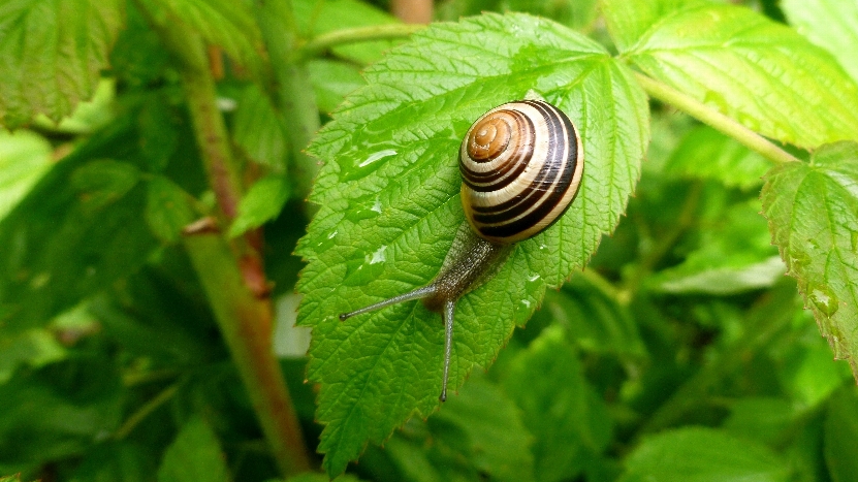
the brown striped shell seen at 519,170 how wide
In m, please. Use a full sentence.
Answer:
For the brown striped shell seen at 519,170, the width is 0.018 m.
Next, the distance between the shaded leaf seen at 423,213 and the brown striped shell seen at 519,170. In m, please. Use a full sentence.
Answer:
The segment joining the shaded leaf seen at 423,213 and the brown striped shell seen at 519,170 has a length of 0.021 m.
